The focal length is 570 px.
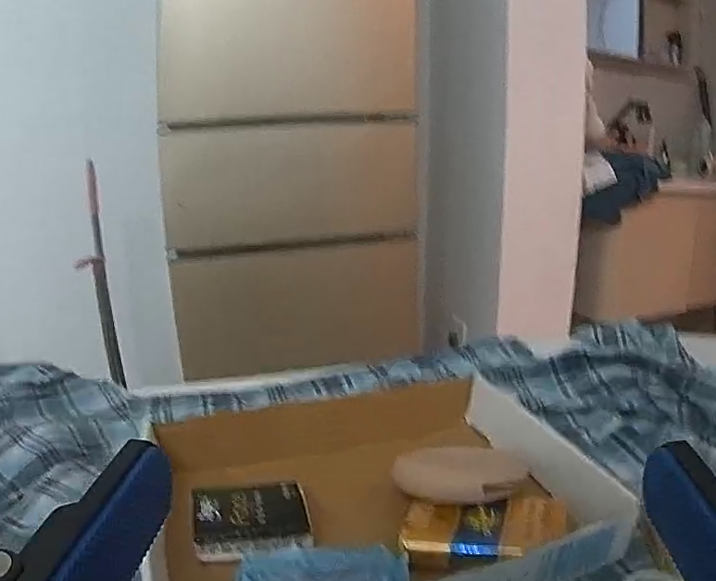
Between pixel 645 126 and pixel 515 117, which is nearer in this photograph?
pixel 515 117

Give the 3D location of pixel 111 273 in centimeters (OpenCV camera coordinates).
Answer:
(-71.0, -4.6, 153.1)

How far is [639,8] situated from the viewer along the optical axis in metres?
1.75

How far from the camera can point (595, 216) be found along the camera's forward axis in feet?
4.73

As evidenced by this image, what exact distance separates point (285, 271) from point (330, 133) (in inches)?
11.40

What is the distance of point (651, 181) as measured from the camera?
1.37 m

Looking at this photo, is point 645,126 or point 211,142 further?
point 645,126

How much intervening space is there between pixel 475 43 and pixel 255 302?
0.87 meters

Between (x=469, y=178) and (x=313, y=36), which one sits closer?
(x=313, y=36)

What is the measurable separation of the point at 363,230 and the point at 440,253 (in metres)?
0.59

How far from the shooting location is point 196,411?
0.43 metres

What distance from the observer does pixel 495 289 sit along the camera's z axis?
1.43 metres

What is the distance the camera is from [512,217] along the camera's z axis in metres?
1.35

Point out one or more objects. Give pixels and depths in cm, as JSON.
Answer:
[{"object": "round beige puff", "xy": [460, 475], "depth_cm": 29.8}, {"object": "gold fridge", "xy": [289, 72], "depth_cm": 104.2}]

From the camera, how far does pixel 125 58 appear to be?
4.527 feet

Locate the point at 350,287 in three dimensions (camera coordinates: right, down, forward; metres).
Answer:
(-0.016, -0.007, 1.195)

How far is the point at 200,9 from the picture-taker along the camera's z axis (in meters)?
0.96

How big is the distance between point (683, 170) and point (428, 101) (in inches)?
42.00
